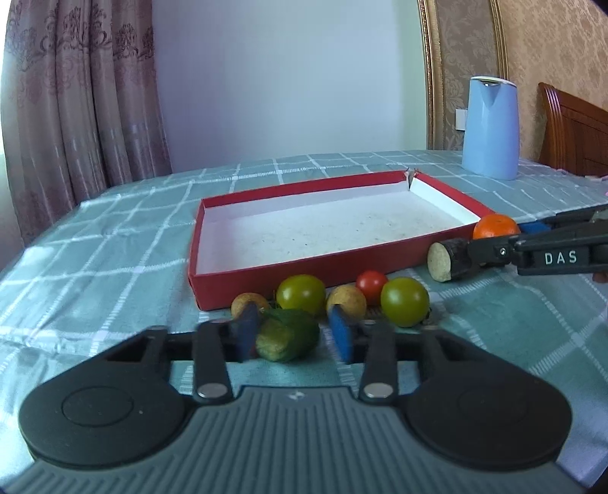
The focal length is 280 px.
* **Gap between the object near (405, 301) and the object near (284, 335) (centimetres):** 4.9
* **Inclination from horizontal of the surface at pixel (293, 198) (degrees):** 71
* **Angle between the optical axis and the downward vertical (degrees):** 61
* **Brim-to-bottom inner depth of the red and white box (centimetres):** 3.2
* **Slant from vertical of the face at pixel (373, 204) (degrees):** 88
